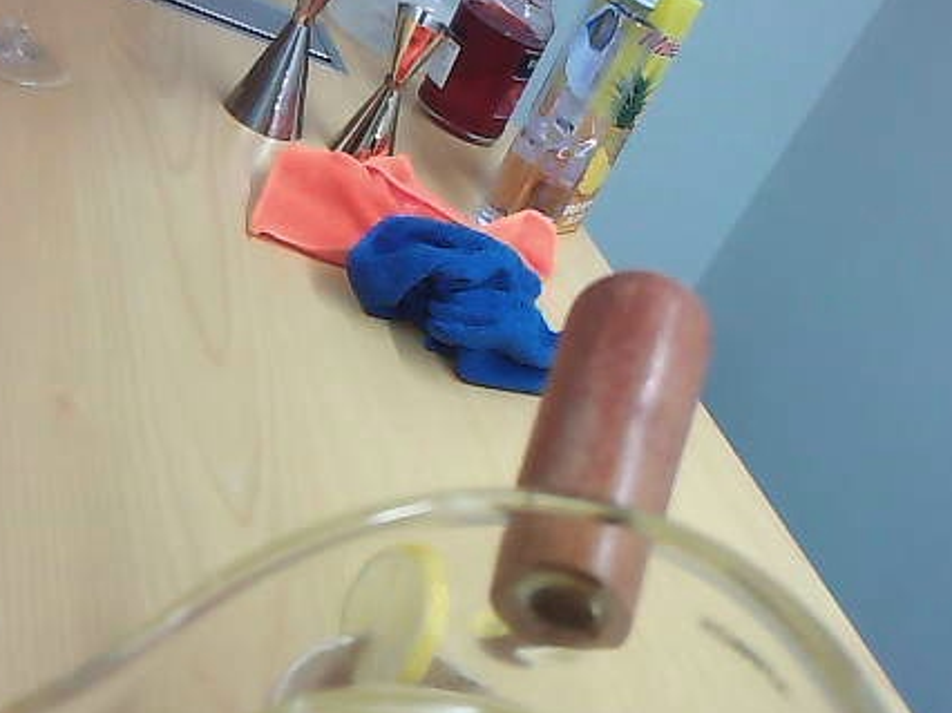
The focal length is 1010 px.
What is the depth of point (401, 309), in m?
0.658
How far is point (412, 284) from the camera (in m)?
0.630
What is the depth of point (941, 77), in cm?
209.4
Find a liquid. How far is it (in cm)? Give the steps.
Pixel: (499, 50)
Opposite edges: (453, 130), (508, 12)
Span in pixels = √((508 − 453)² + (130 − 12)²) = 130 px
Physical span ≈ 12.2 cm
Depth = focal length × physical span ÷ span in pixels = 1010 × 12.2 ÷ 130 = 94.8 cm
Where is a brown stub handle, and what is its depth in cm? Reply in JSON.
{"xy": [622, 392], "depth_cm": 10.7}
